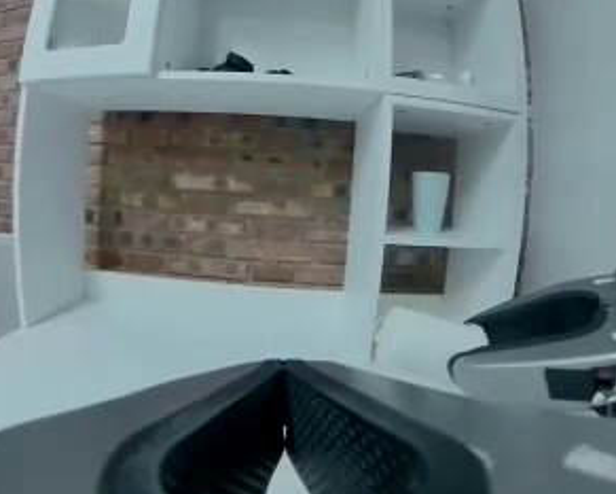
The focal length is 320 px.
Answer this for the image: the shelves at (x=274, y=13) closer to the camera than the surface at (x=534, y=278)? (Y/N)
Y

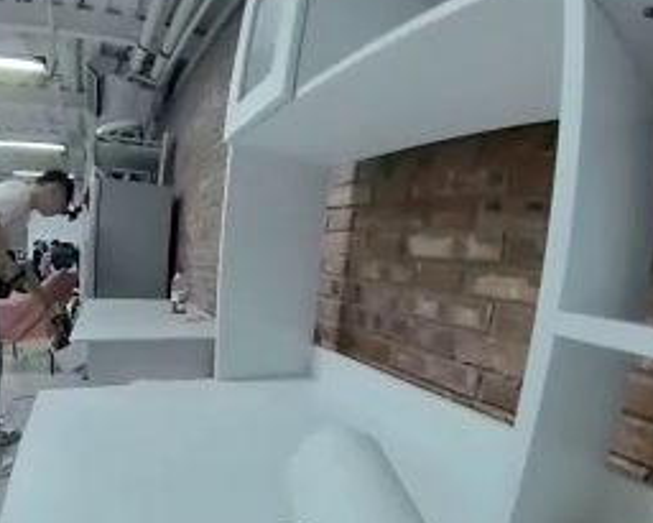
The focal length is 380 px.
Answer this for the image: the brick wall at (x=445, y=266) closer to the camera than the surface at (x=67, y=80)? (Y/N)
Y

